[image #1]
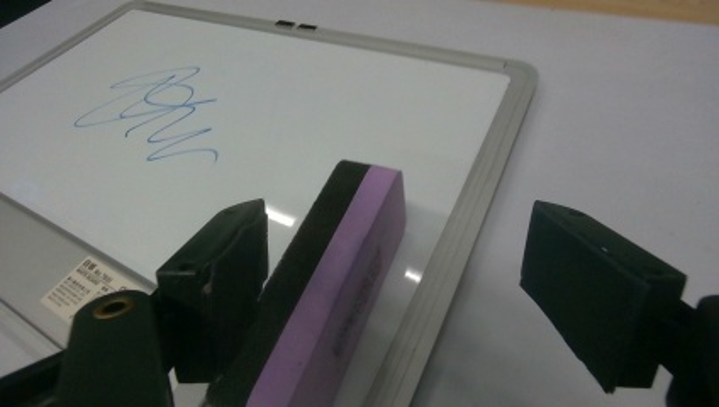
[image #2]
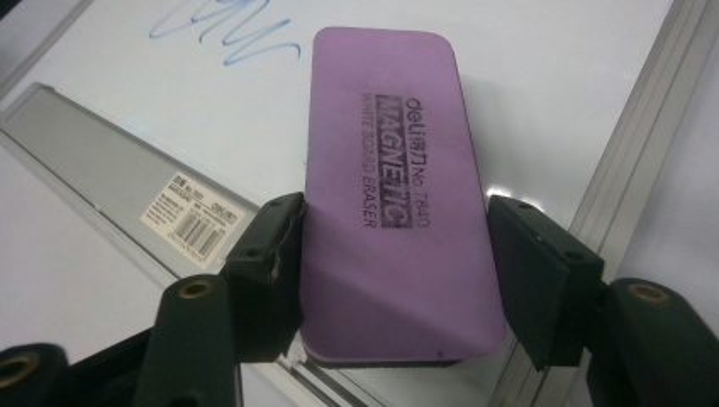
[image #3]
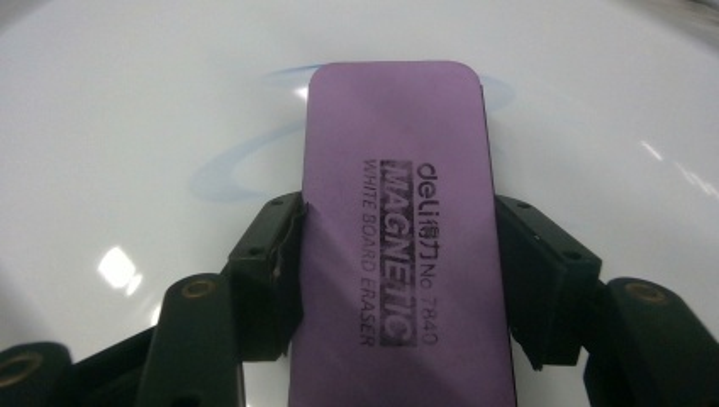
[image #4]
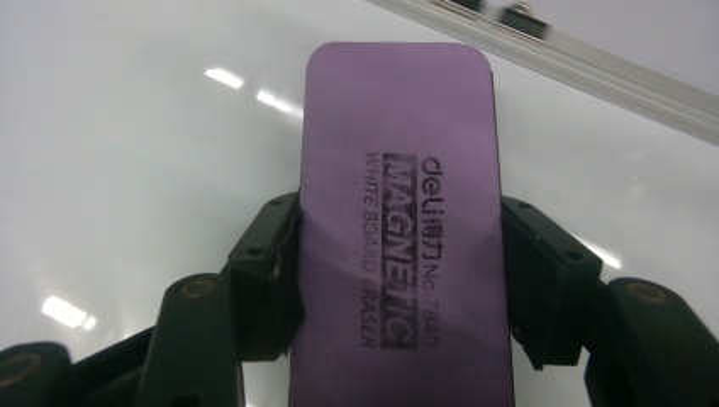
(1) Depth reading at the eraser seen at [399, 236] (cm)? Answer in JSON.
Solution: {"value_cm": 8.4}
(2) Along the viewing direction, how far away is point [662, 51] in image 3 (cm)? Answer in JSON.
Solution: {"value_cm": 14.2}
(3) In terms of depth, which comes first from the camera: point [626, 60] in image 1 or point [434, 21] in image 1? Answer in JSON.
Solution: {"value": "point [626, 60] in image 1"}
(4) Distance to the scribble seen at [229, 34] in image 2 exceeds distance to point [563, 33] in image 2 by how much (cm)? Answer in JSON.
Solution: {"value_cm": 8.0}
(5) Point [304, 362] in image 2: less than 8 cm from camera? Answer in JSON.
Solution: {"value": false}
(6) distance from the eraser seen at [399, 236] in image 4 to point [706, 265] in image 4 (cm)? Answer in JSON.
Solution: {"value_cm": 11.4}
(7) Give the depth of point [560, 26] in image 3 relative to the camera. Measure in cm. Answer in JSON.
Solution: {"value_cm": 14.8}
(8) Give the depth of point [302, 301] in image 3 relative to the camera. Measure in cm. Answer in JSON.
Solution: {"value_cm": 8.2}
